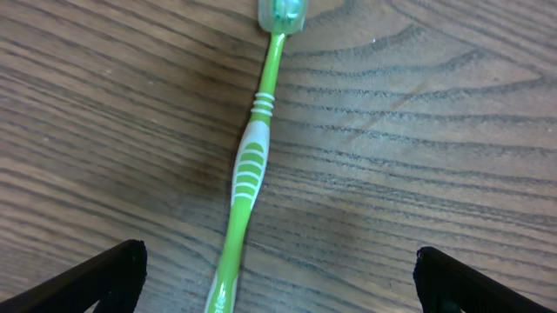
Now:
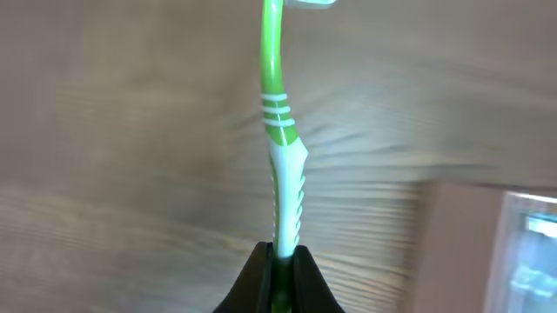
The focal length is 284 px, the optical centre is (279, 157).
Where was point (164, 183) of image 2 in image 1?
[129, 131]
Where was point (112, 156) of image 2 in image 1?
[25, 64]
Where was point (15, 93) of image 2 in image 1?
out of view
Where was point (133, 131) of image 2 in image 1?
[71, 15]
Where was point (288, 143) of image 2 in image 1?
moved
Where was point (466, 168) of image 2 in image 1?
out of view
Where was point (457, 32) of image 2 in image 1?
out of view
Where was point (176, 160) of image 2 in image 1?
[155, 87]
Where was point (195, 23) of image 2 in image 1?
out of view
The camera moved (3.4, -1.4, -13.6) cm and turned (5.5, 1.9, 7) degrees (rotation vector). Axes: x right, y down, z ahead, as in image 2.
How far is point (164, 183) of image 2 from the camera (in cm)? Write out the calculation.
Match in image 1: (129, 131)
Lens distortion: small
With the camera's turn undone = (129, 131) rotated by (-5.5, -1.9, -7) degrees = (116, 177)
Shift in x = 116 − 164 = -48 px
Pixels from centre = 116 − 279 = -163 px
Depth = (focal length × move right − pixels from centre × move ahead) ÷ shift = (284 × 3.4 − (-163) × (-13.6)) ÷ (-48) = (965.6 − 2216.8) ÷ (-48) = -1251.2 ÷ (-48) = 26.1 cm
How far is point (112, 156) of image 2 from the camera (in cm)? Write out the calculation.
Match in image 1: (25, 64)
Lens distortion: small
With the camera's turn undone = (25, 64) rotated by (-5.5, -1.9, -7) degrees = (5, 123)
Shift in x = 5 − 112 = -107 px
Pixels from centre = 5 − 279 = -274 px
Depth = (focal length × move right − pixels from centre × move ahead) ÷ shift = (284 × 3.4 − (-274) × (-13.6)) ÷ (-107) = (965.6 − 3726.4) ÷ (-107) = -2760.8 ÷ (-107) = 25.8 cm
